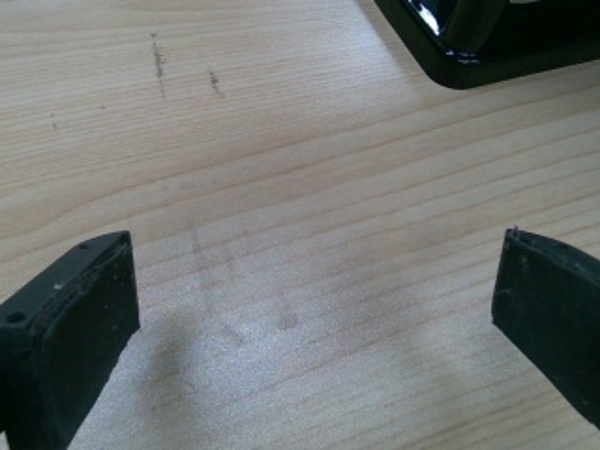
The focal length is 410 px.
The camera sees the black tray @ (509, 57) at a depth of 16.3cm.
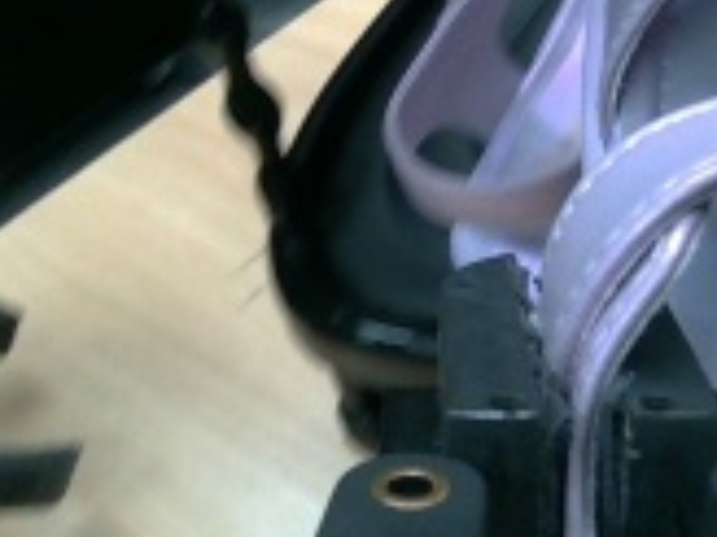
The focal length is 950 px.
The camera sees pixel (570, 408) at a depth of 8.9cm.
